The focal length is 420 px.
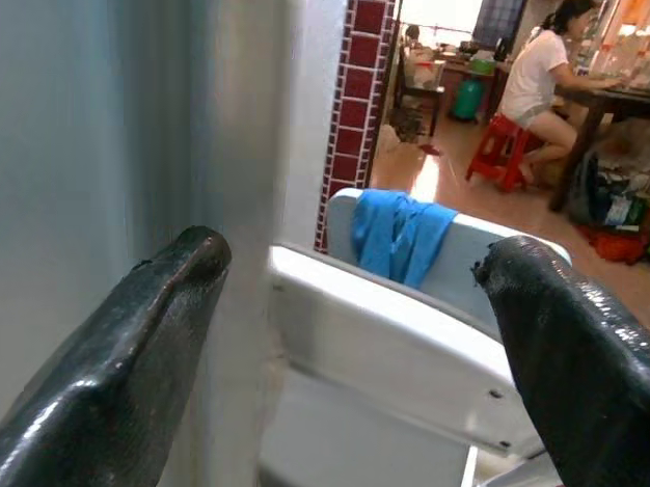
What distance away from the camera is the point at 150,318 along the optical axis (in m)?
0.065

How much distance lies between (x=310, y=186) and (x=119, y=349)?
801 millimetres

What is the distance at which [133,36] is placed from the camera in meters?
0.090

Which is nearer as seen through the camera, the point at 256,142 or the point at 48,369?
the point at 48,369

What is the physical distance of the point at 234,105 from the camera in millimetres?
107

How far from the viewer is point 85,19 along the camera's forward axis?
8.8cm

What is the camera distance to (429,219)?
642 mm

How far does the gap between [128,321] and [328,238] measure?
0.673m

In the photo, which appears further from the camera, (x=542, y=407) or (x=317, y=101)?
(x=317, y=101)

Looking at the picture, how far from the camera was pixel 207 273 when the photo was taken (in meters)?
0.088

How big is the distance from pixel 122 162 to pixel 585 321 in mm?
105

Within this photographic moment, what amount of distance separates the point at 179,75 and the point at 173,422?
75mm

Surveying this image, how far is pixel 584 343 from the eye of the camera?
0.217ft

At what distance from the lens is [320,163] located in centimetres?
82.3

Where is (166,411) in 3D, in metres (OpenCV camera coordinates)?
(-0.027, 0.028, 0.071)

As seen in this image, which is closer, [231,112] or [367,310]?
[231,112]

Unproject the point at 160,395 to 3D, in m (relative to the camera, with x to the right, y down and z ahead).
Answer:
(-0.027, 0.025, 0.068)
